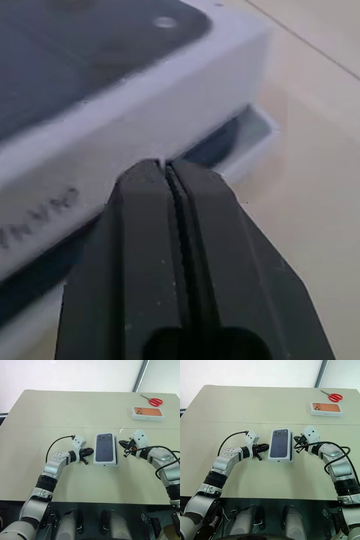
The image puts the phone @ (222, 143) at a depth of 0.16 metres.
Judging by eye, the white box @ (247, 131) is 0.17 metres from the camera.
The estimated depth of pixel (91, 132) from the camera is 0.10 metres.
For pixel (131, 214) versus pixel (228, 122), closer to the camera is pixel (131, 214).
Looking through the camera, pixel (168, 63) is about 0.13 metres away.
